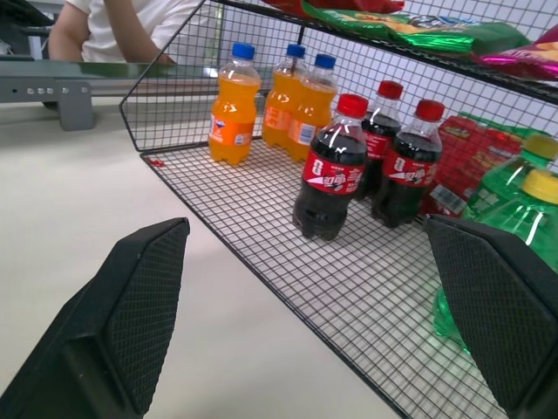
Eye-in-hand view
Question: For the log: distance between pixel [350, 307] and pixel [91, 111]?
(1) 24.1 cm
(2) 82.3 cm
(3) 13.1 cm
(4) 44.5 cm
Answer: 4

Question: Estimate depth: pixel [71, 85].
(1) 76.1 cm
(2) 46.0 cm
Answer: 2

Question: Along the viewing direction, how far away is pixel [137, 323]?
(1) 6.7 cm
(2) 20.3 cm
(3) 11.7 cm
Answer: 1

